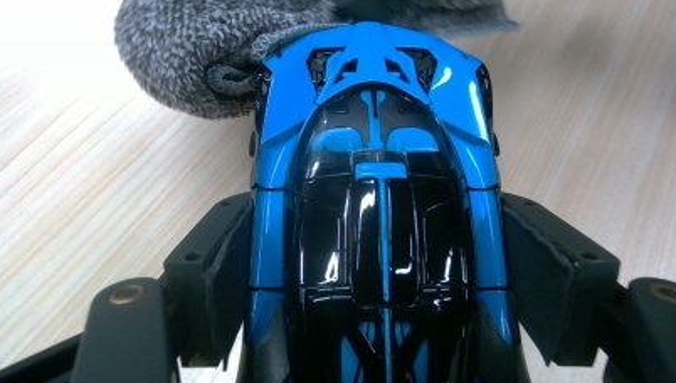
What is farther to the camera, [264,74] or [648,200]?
[648,200]

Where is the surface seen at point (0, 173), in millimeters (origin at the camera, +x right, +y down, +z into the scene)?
(-164, -9, 177)

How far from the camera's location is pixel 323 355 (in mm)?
70

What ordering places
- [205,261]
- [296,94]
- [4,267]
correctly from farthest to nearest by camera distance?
[4,267]
[296,94]
[205,261]

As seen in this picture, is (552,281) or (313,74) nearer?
(552,281)

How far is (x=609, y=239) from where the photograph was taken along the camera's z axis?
16.0cm

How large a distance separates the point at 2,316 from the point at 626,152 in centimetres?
29.2

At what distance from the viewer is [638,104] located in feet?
0.62

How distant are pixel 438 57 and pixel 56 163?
0.19m

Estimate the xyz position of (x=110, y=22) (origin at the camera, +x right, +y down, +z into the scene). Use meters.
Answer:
(-0.136, -0.101, 0.217)

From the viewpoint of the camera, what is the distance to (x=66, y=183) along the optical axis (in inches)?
6.87

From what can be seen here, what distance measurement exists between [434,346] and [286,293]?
0.102 feet

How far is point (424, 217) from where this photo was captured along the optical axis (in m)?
0.07

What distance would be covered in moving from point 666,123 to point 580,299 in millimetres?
185

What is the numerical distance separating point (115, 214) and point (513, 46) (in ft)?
0.75

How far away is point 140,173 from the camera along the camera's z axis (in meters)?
0.18

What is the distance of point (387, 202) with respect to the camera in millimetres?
72

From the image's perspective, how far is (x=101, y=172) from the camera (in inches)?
6.96

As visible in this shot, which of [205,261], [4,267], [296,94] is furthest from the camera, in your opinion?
[4,267]

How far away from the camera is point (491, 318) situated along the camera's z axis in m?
0.07

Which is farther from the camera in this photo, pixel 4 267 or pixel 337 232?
pixel 4 267

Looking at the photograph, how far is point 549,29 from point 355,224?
8.30 inches

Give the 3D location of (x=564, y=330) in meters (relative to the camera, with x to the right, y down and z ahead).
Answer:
(0.040, 0.025, 0.064)
